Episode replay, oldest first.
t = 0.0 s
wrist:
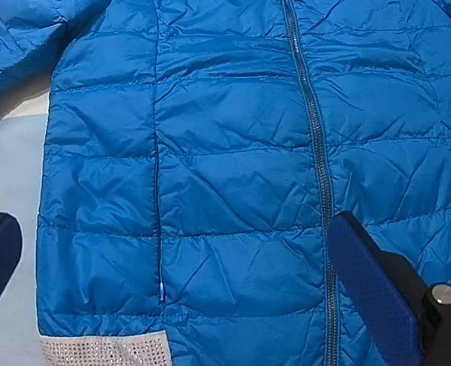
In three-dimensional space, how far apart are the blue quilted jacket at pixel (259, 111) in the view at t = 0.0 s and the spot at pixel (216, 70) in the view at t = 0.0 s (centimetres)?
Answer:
5.2
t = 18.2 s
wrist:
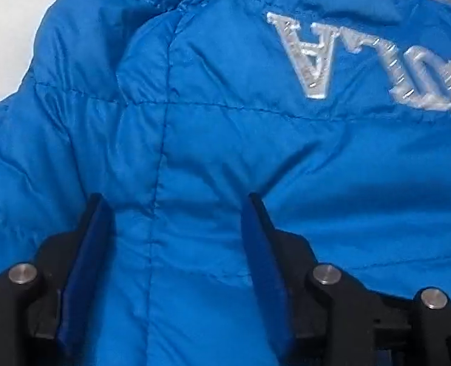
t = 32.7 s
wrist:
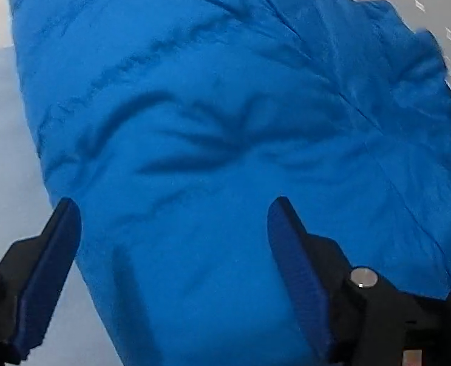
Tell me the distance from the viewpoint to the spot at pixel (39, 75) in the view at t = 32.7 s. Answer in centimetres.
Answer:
16.7
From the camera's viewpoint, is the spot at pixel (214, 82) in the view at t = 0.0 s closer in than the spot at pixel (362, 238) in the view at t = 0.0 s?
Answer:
No
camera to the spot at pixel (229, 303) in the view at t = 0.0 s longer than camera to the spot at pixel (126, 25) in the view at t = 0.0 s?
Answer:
No
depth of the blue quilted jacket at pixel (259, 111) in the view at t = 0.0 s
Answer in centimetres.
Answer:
28.2
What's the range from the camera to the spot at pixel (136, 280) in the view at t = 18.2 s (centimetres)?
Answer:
11.6
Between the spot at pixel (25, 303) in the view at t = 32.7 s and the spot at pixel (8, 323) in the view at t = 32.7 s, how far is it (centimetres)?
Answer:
0.7
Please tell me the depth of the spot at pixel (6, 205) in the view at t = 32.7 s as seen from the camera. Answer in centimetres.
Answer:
19.5
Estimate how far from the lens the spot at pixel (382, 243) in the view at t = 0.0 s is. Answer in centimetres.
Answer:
25.3
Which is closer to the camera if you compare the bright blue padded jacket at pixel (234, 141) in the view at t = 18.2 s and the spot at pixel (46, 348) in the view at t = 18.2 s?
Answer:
spot at pixel (46, 348) in the view at t = 18.2 s
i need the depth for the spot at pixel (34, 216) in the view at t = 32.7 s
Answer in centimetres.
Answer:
20.1
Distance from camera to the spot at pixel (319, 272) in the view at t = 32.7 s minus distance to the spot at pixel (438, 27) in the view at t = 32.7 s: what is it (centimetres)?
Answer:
-31.5
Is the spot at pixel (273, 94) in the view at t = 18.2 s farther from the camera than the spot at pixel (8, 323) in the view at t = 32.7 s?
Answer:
Yes
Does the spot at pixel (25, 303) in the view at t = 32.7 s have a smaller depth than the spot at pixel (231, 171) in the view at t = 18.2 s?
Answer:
Yes
